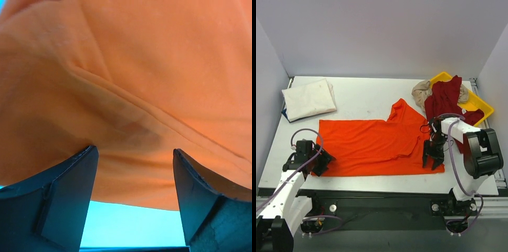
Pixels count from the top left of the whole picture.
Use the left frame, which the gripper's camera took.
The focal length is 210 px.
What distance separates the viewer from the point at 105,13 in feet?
0.36

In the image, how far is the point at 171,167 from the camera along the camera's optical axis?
20.5 centimetres

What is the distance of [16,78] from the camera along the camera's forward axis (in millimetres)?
111

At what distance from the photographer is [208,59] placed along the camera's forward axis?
15.7 cm

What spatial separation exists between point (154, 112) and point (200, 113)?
0.168 ft

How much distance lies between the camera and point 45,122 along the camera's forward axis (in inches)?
5.01

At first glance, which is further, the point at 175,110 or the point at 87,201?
the point at 175,110

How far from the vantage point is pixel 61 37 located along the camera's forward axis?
0.352ft

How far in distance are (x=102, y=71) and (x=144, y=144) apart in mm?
71

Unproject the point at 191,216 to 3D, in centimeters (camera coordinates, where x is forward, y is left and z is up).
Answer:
(9.1, -3.0, -4.2)

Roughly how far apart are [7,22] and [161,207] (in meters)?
0.22

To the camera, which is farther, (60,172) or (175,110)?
(175,110)

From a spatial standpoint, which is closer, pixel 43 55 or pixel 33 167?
pixel 43 55

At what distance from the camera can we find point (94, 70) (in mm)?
124

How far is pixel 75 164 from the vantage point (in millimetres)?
107

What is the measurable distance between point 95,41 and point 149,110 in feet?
0.20

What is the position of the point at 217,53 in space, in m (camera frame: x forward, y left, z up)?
(0.158, -0.072, 0.057)

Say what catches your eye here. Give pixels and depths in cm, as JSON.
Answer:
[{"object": "orange cloth", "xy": [184, 63], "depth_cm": 14.9}]
